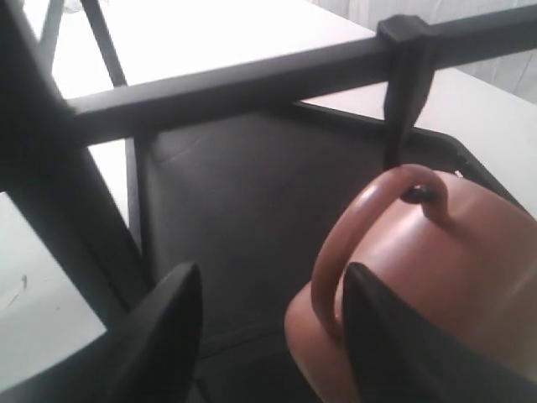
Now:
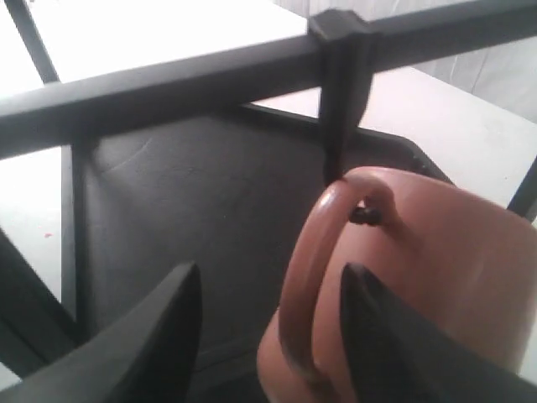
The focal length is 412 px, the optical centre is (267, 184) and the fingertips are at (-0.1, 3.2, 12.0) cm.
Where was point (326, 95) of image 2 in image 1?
[392, 89]
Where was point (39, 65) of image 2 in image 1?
[110, 69]
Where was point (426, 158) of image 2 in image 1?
[469, 154]
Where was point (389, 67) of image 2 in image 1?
[449, 65]
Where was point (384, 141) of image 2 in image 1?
[431, 138]
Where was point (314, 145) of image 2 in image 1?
[359, 141]
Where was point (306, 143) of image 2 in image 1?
[350, 139]
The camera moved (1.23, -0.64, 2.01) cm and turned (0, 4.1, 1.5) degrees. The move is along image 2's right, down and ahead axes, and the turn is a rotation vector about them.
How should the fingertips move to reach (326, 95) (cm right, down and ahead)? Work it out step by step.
Match in image 1: (392, 89)
Lens distortion: small
Corrected for the turn = (392, 89) rotated by (0, -4.1, -1.5) degrees = (358, 88)
Parallax in x = 358 − 326 = 32 px
Pixels from centre = 358 − 267 = 91 px
Depth = (focal length × move right − pixels from centre × move ahead) ÷ parallax = (412 × 1.23 − 91 × 2.01) ÷ 32 = (506.76 − 182.91) ÷ 32 = 323.85 ÷ 32 = 10.1 cm
Right of the camera = (x − centre x) × depth ÷ focal length = (326 − 267) × 10.1 ÷ 412 = 1.4 cm
Down from the camera = (y − centre y) × depth ÷ focal length = (95 − 184) × 10.1 ÷ 412 = -2.2 cm
Offset = (right, down, depth) − fingertips = (1.4, -2.2, 10.1) − (-0.1, 3.2, 12.0) = (1.5, -5.4, -1.9) cm
Between the fingers? no
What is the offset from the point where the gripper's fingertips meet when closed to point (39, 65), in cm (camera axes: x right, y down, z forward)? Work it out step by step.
Match in image 1: (110, 69)
Lens distortion: small
Corrected for the turn = (110, 69) rotated by (0, -4.1, -1.5) degrees = (72, 70)
Parallax in x = 72 − 39 = 33 px
Pixels from centre = 72 − 267 = -195 px
Depth = (focal length × move right − pixels from centre × move ahead) ÷ parallax = (412 × 1.23 − (-195) × 2.01) ÷ 33 = (506.76 − (-391.95)) ÷ 33 = 898.71 ÷ 33 = 27.2 cm
Right of the camera ≈ -14.9 cm
Down from the camera ≈ -7.7 cm
Offset = (right, down, depth) − fingertips = (-14.9, -7.7, 27.2) − (-0.1, 3.2, 12.0) = (-14.8, -10.9, 15.2) cm
Between the fingers? no
